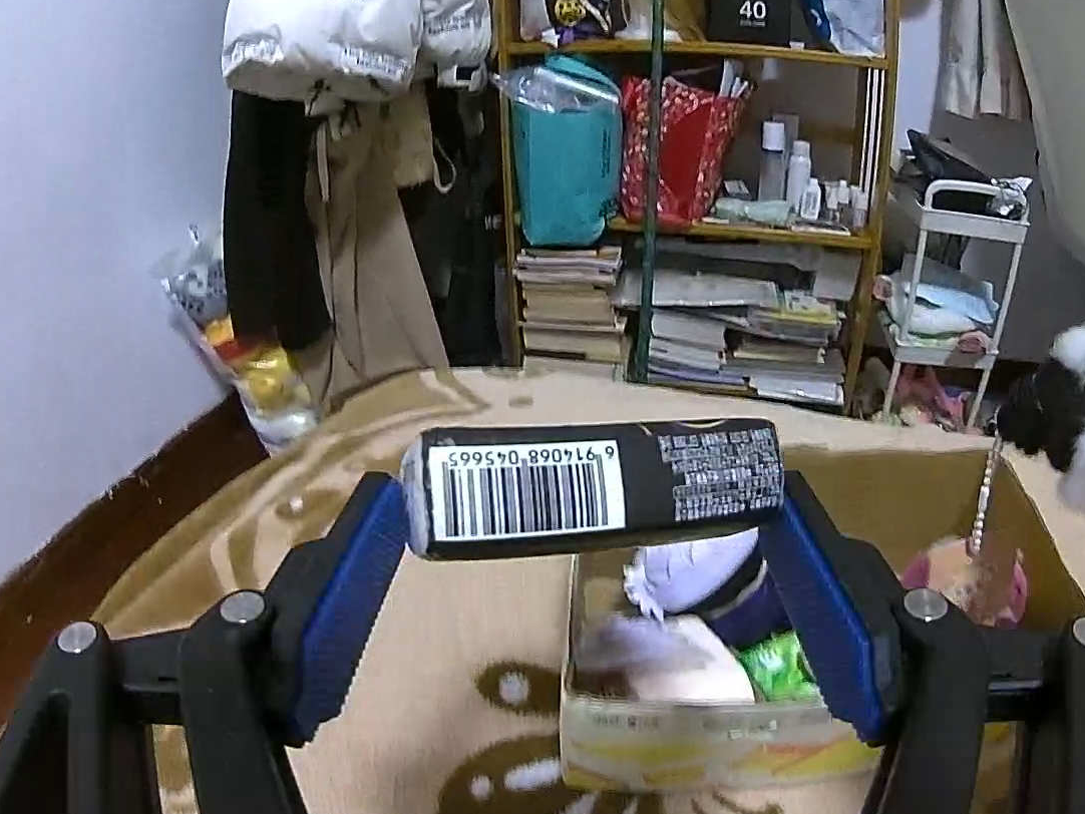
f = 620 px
To centre the white cart in the next shot, should the wrist yaw left or right?
[1] left
[2] right
2
Shifting the white cart which way, left or right in the camera view, would widen the horizontal gap between it and the black soft packet seen at (593,482)?
[1] left
[2] right
2
